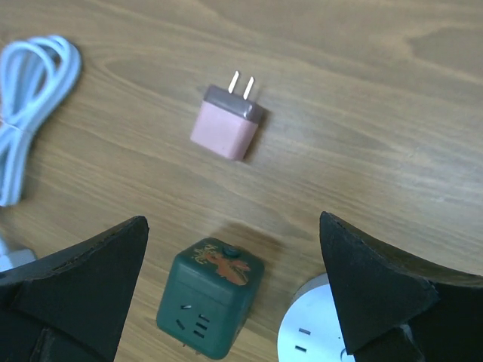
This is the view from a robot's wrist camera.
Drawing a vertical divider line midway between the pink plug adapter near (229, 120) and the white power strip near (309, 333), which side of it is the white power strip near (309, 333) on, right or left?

right

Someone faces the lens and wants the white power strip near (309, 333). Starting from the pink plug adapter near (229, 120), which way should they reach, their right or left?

left

